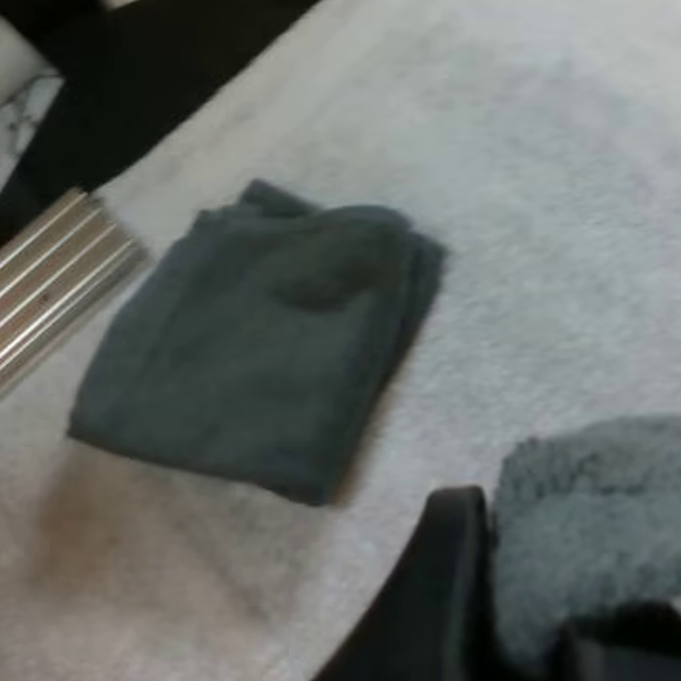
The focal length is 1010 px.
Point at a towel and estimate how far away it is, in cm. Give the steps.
Position in the image: (246, 364)
Edge pixels: (191, 471), (322, 211)
Apparent span = √((322 - 191)² + (471 - 211)²) = 291 px
Actual span ≈ 14.0 cm
Depth = focal length × actual span / apparent span = 1010 × 14.0 / 291 = 48.6 cm
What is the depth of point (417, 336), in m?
0.53
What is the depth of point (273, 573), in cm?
47.8
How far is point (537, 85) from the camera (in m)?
0.60
